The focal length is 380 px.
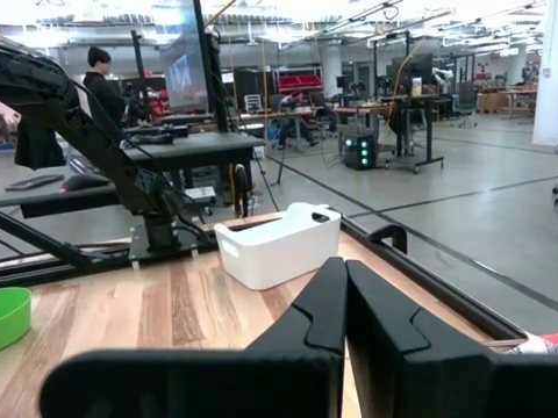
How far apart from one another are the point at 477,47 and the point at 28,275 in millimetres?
6421

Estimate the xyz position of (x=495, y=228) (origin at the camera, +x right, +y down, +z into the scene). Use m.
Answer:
(1.726, 0.153, 2.838)

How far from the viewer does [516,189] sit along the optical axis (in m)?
3.696

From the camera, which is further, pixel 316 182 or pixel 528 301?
pixel 316 182

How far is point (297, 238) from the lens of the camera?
59.6cm

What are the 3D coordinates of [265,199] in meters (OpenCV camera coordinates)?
(-0.136, -0.108, 4.175)

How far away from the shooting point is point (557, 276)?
209.3 cm

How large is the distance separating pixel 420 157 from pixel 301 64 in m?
2.182

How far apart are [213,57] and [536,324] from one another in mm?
1859

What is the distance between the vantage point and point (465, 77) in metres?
5.650

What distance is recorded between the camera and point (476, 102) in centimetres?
579.2

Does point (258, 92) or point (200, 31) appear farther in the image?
point (258, 92)

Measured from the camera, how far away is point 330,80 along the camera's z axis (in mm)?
5581

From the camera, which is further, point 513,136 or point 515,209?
point 513,136

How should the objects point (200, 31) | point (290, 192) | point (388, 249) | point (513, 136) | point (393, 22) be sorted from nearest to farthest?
point (388, 249)
point (200, 31)
point (290, 192)
point (393, 22)
point (513, 136)

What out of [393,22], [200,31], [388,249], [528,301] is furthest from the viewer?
[393,22]

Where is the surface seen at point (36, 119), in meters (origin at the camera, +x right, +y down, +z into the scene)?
(-0.318, -0.119, 0.522)

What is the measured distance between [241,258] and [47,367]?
27.6cm

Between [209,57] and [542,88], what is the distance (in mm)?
5572

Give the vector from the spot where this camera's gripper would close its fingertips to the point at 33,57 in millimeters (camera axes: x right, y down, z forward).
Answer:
(-316, -203, 373)

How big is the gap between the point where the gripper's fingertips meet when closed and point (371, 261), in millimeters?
564

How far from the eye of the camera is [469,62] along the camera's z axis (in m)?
5.568

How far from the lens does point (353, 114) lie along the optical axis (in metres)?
5.385

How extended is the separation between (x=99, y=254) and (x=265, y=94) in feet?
15.807

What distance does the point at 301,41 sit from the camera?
531.4 centimetres

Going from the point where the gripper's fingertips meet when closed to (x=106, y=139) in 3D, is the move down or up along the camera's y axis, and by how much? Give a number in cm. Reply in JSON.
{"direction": "up", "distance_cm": 12.6}

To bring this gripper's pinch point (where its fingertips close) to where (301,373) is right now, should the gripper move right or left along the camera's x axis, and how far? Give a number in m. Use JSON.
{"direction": "left", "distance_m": 0.018}
